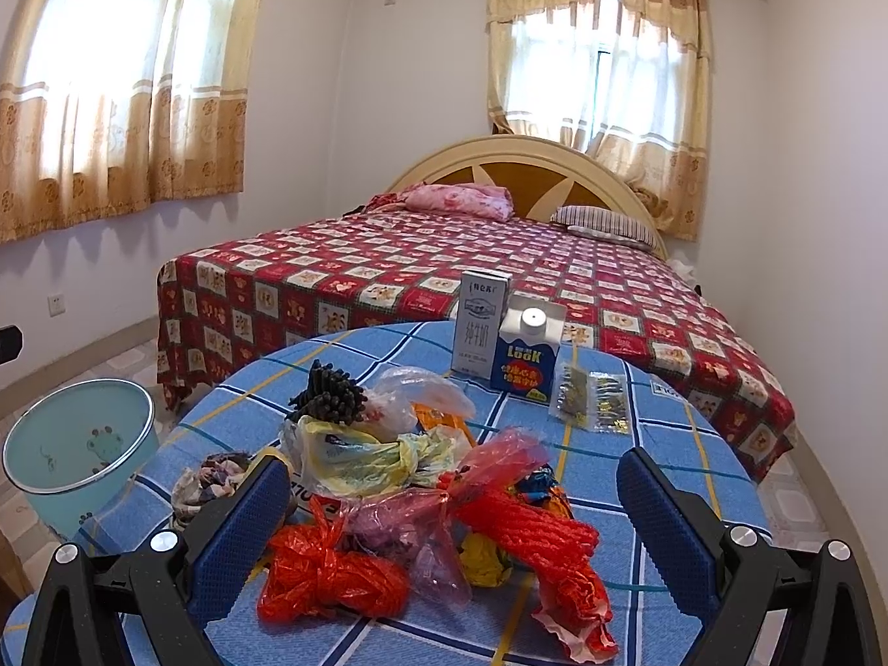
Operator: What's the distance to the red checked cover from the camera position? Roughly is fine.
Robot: Approx. 933 mm.
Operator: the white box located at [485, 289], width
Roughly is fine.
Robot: Approx. 54 mm.
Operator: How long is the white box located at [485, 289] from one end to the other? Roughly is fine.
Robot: Approx. 133 mm.
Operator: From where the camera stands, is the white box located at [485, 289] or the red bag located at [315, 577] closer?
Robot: The red bag.
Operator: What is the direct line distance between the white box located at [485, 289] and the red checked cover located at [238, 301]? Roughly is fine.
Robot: Approx. 744 mm.
